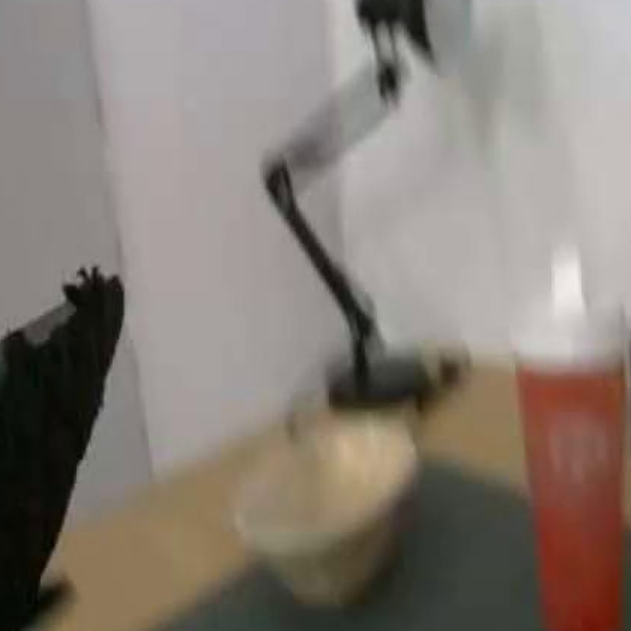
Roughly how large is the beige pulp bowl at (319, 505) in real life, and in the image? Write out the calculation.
Physical span ≈ 17.1 cm
Edges: (292, 592), (347, 417)
Span in pixels = sqrt((347 - 292)^2 + (592 - 417)^2) = 183 px
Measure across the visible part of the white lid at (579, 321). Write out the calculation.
Physical span ≈ 6.5 cm
Edges: (538, 300), (624, 344)
Span in pixels = sqrt((624 - 538)^2 + (344 - 300)^2) = 97 px
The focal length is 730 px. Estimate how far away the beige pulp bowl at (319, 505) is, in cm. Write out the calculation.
Depth = focal length * physical span / span in pixels = 730 * 17.1 / 183 = 68.2 cm
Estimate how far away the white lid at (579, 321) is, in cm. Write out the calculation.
Depth = focal length * physical span / span in pixels = 730 * 6.5 / 97 = 48.9 cm
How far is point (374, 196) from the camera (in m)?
1.271
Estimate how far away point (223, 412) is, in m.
1.333
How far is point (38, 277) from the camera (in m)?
1.115
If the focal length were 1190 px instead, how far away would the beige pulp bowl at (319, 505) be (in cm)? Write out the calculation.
Depth = focal length * physical span / span in pixels = 1190 * 17.1 / 183 = 111.2 cm
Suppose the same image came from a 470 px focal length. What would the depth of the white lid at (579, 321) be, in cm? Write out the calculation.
Depth = focal length * physical span / span in pixels = 470 * 6.5 / 97 = 31.5 cm
